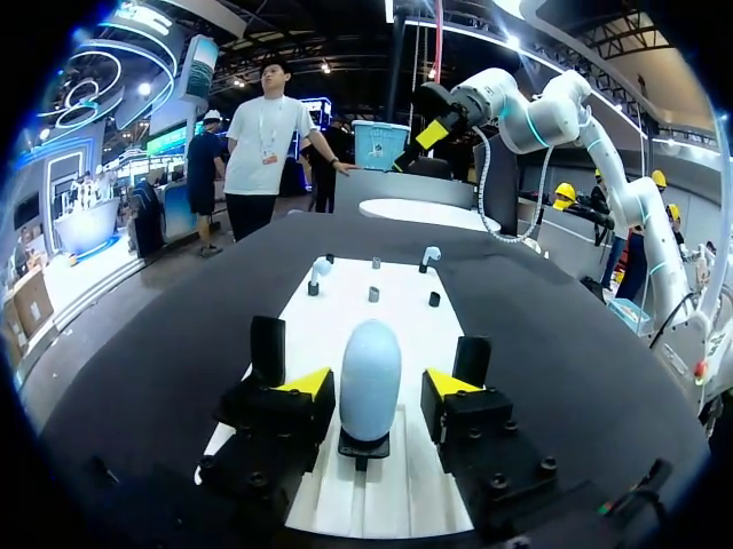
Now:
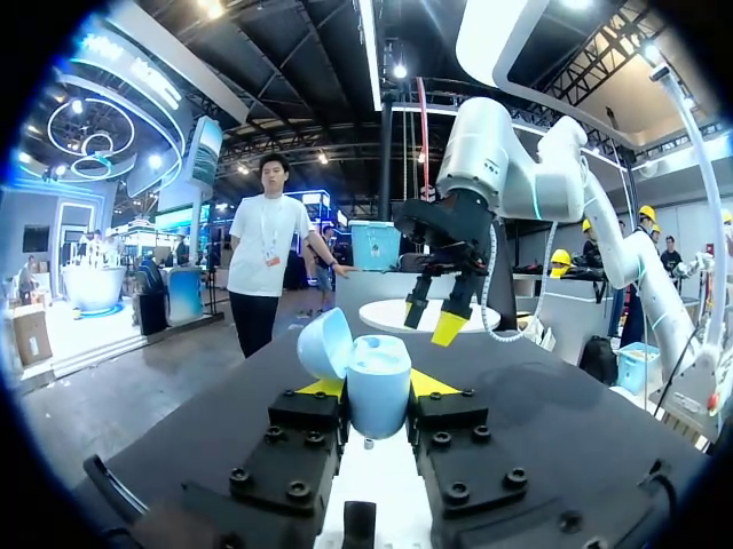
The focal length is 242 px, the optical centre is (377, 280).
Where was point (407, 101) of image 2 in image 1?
[422, 16]
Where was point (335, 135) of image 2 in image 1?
[340, 46]
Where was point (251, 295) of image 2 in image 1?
[248, 195]
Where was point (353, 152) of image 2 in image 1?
[359, 63]
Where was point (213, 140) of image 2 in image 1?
[208, 55]
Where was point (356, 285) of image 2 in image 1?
[357, 182]
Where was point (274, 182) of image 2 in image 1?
[272, 80]
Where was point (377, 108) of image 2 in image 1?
[389, 19]
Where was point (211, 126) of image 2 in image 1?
[205, 43]
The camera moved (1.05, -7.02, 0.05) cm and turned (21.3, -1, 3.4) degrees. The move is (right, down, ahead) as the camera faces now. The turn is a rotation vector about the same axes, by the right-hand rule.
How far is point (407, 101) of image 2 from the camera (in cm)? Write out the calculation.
Match in image 1: (422, 16)
Lens distortion: too large to triangulate
Depth by eye ≈ 265.6 cm
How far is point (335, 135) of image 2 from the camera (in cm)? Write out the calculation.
Match in image 1: (340, 46)
Lens distortion: too large to triangulate
Depth by eye ≈ 553.9 cm
